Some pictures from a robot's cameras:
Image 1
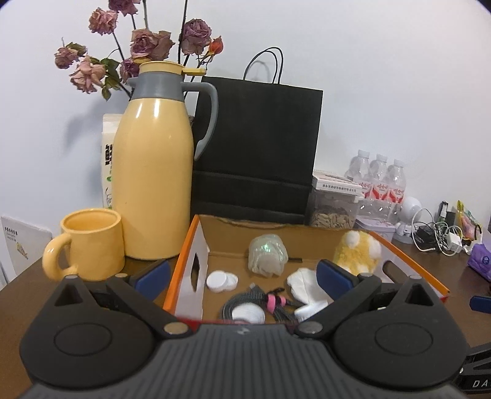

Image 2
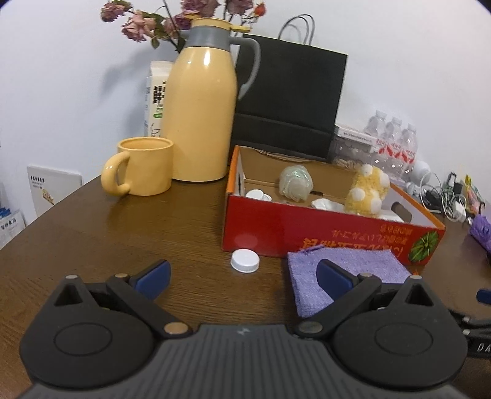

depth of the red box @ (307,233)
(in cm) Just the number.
23.5
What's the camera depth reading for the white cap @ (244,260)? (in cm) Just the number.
22.9
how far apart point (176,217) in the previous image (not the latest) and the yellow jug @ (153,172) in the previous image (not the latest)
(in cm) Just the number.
8.0
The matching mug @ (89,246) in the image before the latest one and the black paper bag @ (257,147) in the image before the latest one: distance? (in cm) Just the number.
34.4
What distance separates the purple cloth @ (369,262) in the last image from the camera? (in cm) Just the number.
21.9
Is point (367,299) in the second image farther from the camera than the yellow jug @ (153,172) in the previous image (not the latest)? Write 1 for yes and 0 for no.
0
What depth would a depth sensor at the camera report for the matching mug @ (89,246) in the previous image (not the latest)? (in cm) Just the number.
23.9
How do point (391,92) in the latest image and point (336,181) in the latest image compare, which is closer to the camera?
point (336,181) in the latest image
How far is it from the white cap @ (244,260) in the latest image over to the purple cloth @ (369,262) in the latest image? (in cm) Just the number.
13.7
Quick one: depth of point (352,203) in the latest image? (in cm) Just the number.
29.3
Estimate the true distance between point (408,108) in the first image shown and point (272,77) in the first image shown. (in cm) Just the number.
41.9
